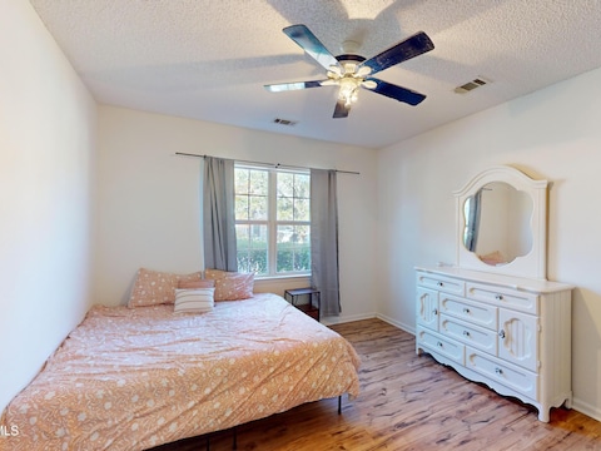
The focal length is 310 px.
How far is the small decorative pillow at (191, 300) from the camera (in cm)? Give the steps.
Endpoints: (174, 301), (214, 301)
Actual size ~ 38.5 cm
Size in pixels = 214 - 174 = 40 px
Distance = focal length * actual size / size in pixels = 310 * 38.5 / 40 = 298.4 cm
